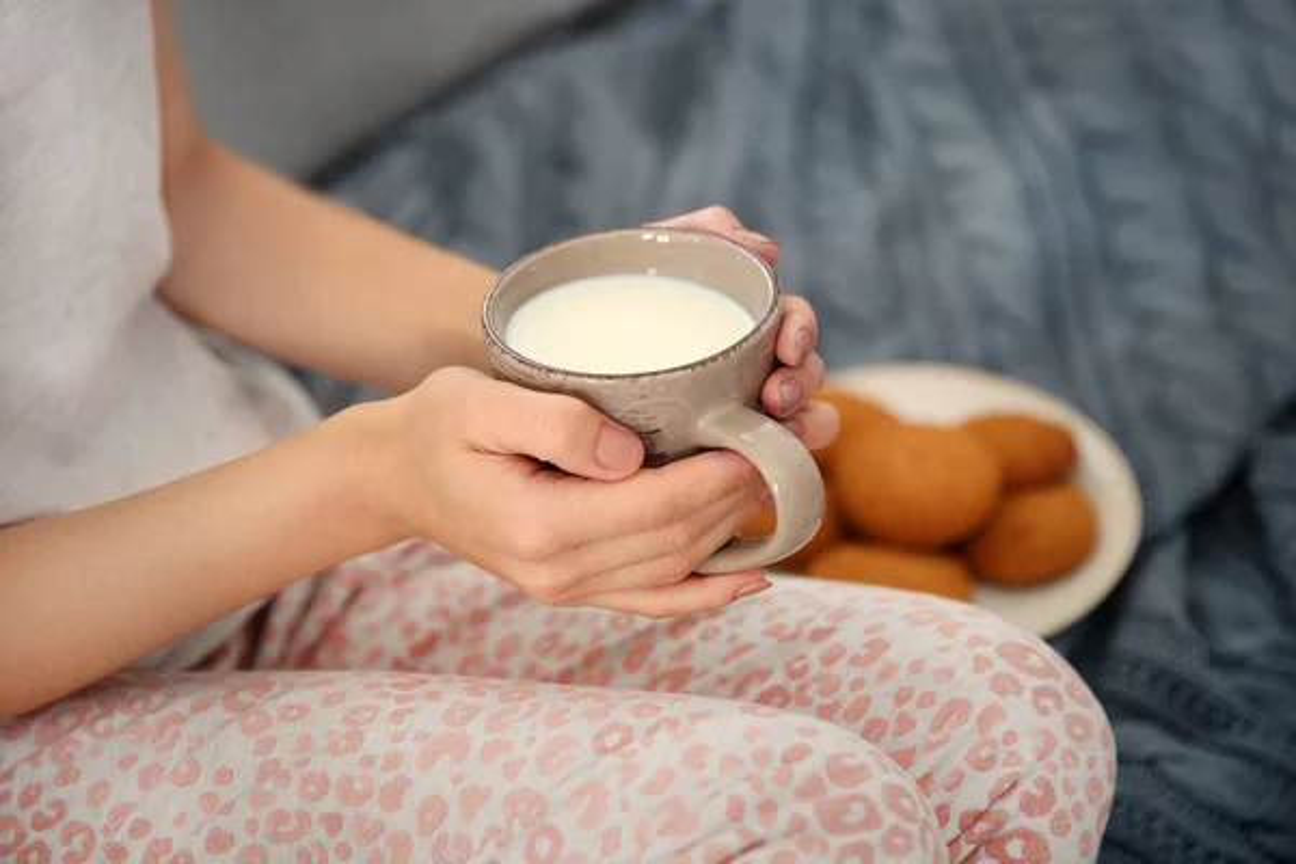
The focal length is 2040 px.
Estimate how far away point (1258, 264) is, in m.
1.013
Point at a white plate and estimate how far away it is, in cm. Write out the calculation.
Position in the image: (1091, 476)
Opposite edges: (923, 363), (1117, 582)
Size in pixels = √((1117 − 923)² + (582 − 363)²) = 293 px
Actual size ≈ 12.6 cm
Distance from the camera = focal length × actual size ÷ size in pixels = 2040 × 12.6 ÷ 293 = 87.7 cm
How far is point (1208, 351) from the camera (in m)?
0.967
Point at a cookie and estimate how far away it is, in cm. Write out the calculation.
Position in the image: (895, 569)
Opposite edges: (815, 558), (970, 579)
Size in pixels = √((970 − 815)² + (579 − 558)²) = 156 px
Actual size ≈ 6.2 cm
Distance from the camera = focal length × actual size ÷ size in pixels = 2040 × 6.2 ÷ 156 = 81.1 cm
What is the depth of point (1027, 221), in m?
1.043
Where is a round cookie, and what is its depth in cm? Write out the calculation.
Position in the image: (916, 484)
Opposite edges: (834, 476), (999, 491)
Size in pixels = √((999 − 834)² + (491 − 476)²) = 166 px
Actual size ≈ 6.6 cm
Distance from the camera = focal length × actual size ÷ size in pixels = 2040 × 6.6 ÷ 166 = 81.1 cm
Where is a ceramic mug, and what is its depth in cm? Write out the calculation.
Position in the image: (685, 387)
Opposite edges: (556, 245), (819, 521)
Size in pixels = √((819 − 556)² + (521 − 245)²) = 381 px
Actual size ≈ 10.8 cm
Distance from the camera = focal length × actual size ÷ size in pixels = 2040 × 10.8 ÷ 381 = 57.8 cm
